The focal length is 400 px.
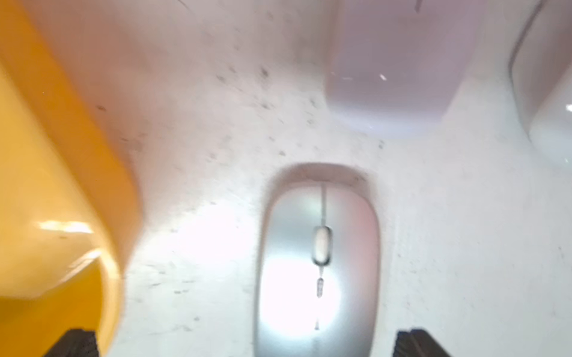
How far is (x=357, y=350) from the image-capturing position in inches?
8.66

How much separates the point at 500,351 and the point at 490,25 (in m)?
0.164

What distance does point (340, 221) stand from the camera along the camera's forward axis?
20.3 cm

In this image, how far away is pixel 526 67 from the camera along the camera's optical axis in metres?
0.195

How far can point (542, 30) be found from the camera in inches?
7.50

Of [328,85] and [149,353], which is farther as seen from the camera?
[149,353]

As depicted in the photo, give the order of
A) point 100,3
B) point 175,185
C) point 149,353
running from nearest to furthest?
point 100,3 < point 175,185 < point 149,353

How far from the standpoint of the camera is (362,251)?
0.208 metres

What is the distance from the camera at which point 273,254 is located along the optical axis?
0.659ft

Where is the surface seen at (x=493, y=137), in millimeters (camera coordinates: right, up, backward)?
(101, 20, -205)

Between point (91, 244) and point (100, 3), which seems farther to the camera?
point (91, 244)

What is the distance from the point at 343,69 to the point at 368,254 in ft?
0.284

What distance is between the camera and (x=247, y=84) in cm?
18.9

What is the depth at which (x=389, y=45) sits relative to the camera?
0.178m

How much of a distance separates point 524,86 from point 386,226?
0.299 ft

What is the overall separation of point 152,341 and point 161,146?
10.4cm

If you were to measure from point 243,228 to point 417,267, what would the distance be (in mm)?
93

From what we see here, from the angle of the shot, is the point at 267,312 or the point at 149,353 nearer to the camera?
the point at 267,312

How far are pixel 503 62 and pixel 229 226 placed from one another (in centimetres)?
15.2

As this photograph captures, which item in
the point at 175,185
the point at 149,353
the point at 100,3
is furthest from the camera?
the point at 149,353

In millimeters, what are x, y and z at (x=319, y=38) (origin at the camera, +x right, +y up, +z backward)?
(15, 62, -185)

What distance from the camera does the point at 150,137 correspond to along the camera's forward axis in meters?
0.193

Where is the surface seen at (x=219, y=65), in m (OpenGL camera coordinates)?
(-0.032, 0.050, -0.186)
